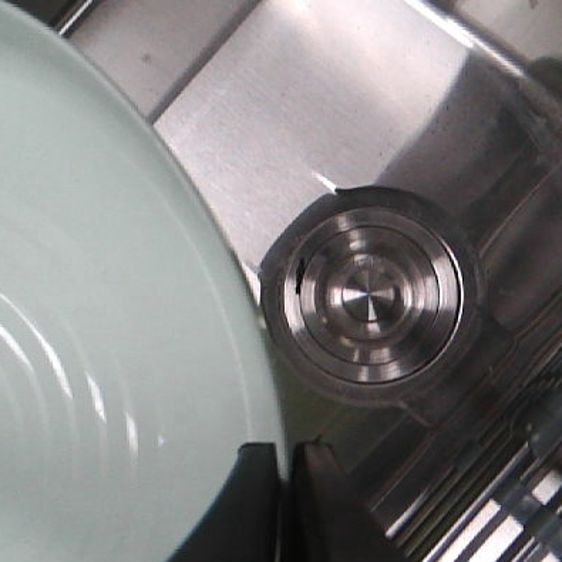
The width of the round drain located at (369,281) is 0.13 m.
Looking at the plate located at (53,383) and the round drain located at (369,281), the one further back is the round drain.
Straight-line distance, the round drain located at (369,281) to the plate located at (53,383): 0.31 m.
